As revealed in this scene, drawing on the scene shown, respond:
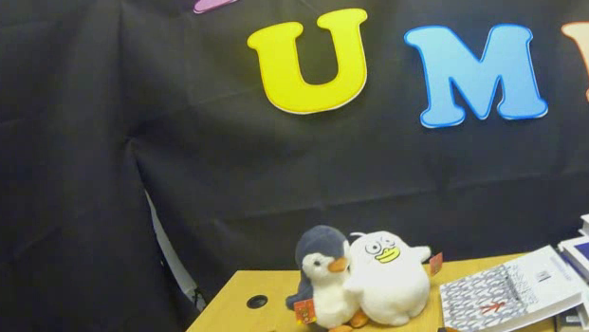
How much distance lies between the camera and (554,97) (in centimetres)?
56.9

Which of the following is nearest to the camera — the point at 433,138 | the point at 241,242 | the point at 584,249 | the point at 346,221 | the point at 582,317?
the point at 582,317

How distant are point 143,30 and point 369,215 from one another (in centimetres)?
101.9

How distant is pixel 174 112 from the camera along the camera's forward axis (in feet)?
2.98

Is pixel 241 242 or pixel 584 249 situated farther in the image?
pixel 241 242

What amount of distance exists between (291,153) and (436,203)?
0.41 metres

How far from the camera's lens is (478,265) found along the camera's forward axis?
56.0cm

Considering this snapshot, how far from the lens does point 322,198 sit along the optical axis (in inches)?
32.77

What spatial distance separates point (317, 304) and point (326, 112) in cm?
52.8

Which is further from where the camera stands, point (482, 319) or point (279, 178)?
point (279, 178)

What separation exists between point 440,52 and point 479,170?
14.00 inches

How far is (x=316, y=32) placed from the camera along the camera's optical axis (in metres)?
0.75

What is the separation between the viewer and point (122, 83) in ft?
3.02

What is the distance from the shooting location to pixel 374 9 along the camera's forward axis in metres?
0.69

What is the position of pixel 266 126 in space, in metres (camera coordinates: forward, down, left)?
(0.839, -0.123, 0.077)

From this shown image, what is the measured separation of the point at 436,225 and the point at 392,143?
276 mm

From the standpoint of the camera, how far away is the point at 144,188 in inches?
38.93

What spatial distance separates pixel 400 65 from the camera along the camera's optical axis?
0.70 m

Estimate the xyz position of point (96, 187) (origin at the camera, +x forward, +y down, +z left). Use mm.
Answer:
(815, 41, 615)

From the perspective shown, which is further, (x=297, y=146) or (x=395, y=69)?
(x=297, y=146)

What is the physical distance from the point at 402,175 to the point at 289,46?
0.49 metres

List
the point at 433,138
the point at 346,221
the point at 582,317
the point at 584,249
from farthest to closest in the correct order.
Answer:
the point at 346,221 → the point at 433,138 → the point at 584,249 → the point at 582,317

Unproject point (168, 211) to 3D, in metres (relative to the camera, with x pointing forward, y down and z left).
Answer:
(0.997, 0.156, 0.437)
